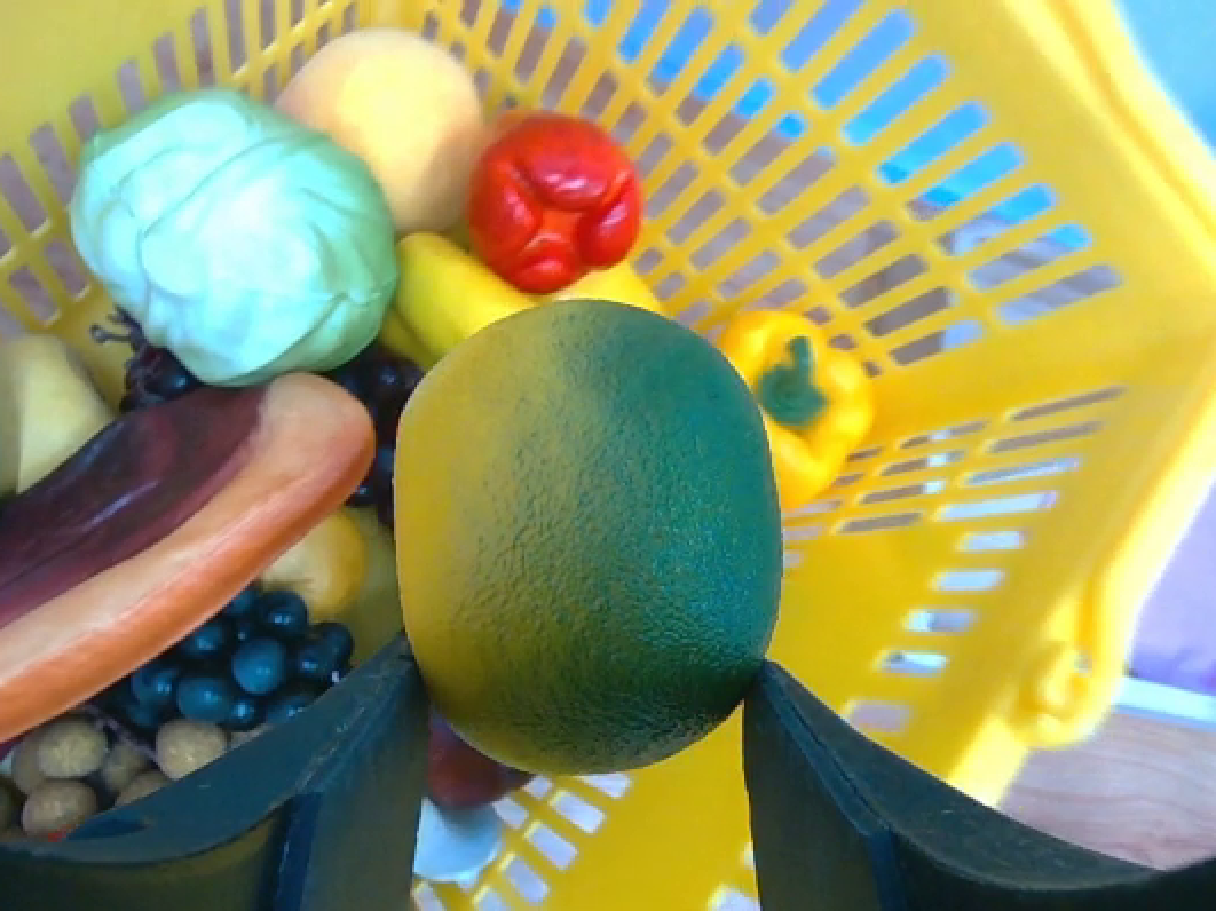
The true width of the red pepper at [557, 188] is 59 millimeters.
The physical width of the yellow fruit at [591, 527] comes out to 56 millimeters.
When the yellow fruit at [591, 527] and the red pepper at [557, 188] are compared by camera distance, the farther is the red pepper.
